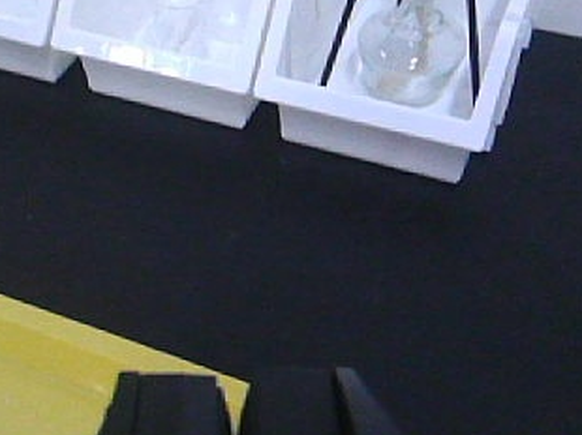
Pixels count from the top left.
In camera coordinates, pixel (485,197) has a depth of 636 mm.
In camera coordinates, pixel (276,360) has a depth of 532 mm.
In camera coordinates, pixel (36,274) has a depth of 574 mm.
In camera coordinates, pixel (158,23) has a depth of 760 mm.
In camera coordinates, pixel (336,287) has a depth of 574 mm.
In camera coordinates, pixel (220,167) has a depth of 650 mm.
